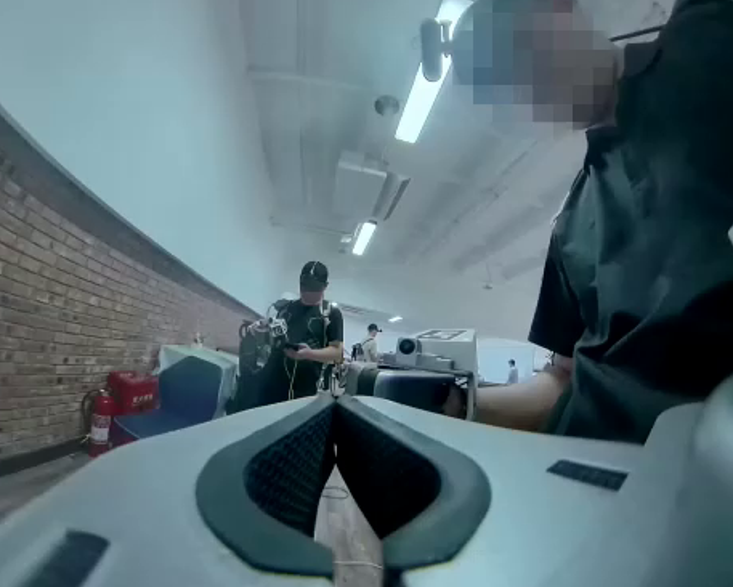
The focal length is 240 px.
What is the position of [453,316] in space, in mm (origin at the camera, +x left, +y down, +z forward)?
(-1843, 502, 5096)

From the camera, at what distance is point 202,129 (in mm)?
1264

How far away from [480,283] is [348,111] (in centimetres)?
463.9

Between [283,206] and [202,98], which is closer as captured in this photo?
[202,98]

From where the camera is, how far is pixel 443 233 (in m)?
4.025

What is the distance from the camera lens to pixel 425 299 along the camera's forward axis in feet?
16.924

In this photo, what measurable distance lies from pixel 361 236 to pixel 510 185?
230.3cm

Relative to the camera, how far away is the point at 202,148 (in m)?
1.352

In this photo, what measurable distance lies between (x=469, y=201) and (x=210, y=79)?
10.773 feet

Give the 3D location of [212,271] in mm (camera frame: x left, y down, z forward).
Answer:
(1495, -199, 2064)

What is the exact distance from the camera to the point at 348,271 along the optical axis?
5.148 meters

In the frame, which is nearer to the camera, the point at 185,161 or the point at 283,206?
the point at 185,161

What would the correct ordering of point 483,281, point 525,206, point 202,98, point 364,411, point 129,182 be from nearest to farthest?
point 364,411
point 129,182
point 202,98
point 525,206
point 483,281

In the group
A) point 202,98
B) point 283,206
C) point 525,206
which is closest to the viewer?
point 202,98

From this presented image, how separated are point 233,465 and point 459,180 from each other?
3.409 metres

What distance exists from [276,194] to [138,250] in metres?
2.536

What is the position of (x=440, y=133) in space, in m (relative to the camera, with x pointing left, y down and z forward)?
(-0.822, -1.665, 2.241)

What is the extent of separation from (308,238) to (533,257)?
4.332 m

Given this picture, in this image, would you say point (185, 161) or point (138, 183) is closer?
point (138, 183)

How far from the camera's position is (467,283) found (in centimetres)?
536.3

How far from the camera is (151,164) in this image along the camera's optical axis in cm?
92.1

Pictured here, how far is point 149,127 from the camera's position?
2.633ft

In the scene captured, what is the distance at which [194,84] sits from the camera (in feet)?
3.239
